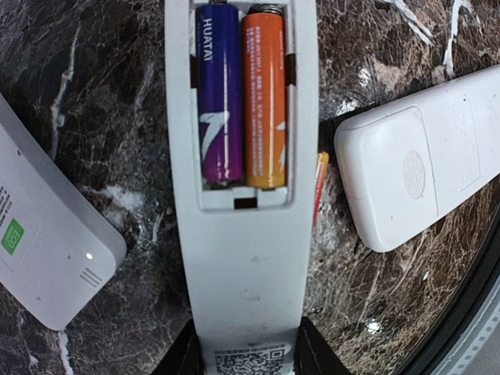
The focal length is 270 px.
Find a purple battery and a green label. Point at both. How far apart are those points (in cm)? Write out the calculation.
Purple battery: pixel (217, 21), depth ≈ 5.5 cm
Green label: pixel (14, 232), depth ≈ 7.0 cm
Gap in the image plane ≈ 9.3 cm
Depth gap = 7.0 - 5.5 = 1.5 cm
Distance = sqrt(gap in the image plane^2 + depth gap^2) = sqrt(9.3^2 + 1.5^2) = 9.4 cm
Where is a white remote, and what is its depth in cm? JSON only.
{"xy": [416, 155], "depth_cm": 8.4}
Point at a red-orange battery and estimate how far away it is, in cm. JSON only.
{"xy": [264, 25], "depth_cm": 5.5}
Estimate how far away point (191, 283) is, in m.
0.073
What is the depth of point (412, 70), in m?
0.096
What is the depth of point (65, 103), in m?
0.081
